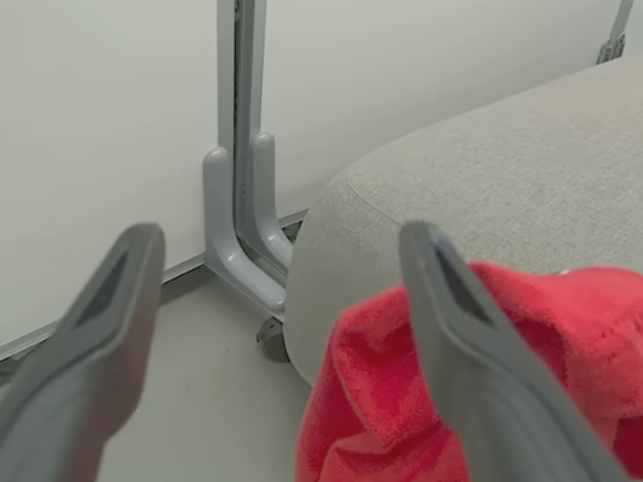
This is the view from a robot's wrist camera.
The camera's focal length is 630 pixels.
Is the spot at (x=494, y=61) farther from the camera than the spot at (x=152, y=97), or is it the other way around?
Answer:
The spot at (x=494, y=61).
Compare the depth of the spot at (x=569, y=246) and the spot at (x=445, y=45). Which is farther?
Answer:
The spot at (x=445, y=45).
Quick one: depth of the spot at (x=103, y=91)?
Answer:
About 65.6cm.
